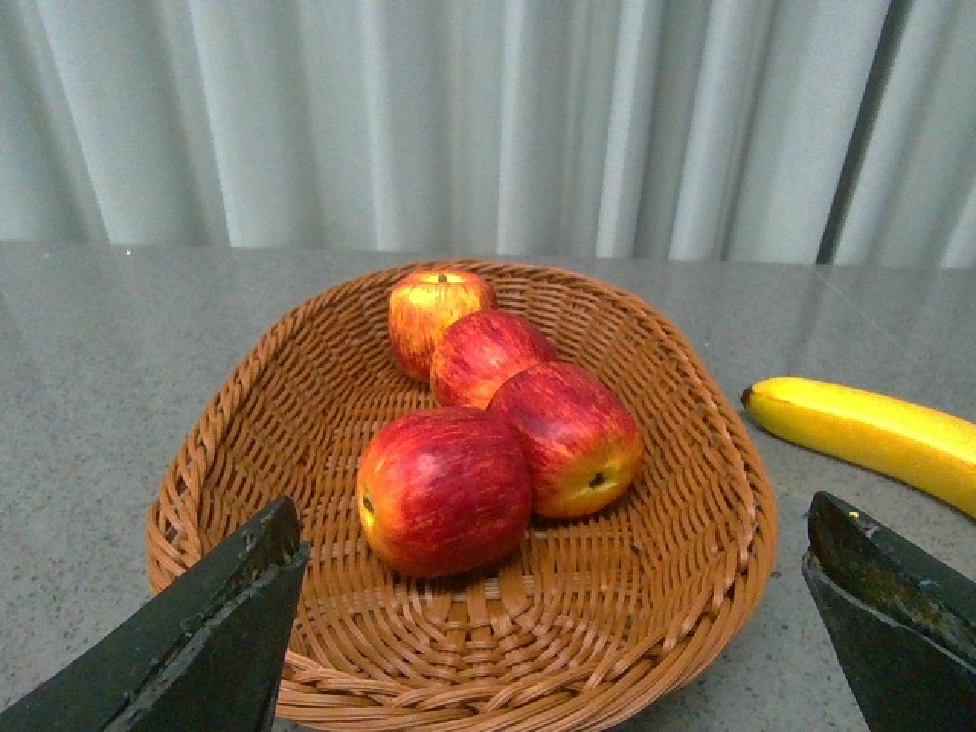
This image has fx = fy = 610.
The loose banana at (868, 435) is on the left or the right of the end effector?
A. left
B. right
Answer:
B
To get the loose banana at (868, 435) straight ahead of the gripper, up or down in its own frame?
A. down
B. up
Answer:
A
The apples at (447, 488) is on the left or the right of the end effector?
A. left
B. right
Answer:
A
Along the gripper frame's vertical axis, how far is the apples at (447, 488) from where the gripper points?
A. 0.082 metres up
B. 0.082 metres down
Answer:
B
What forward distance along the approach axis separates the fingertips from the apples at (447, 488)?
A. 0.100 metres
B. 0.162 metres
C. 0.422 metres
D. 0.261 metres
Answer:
A
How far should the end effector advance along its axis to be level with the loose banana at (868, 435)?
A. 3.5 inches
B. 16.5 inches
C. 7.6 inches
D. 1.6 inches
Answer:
C
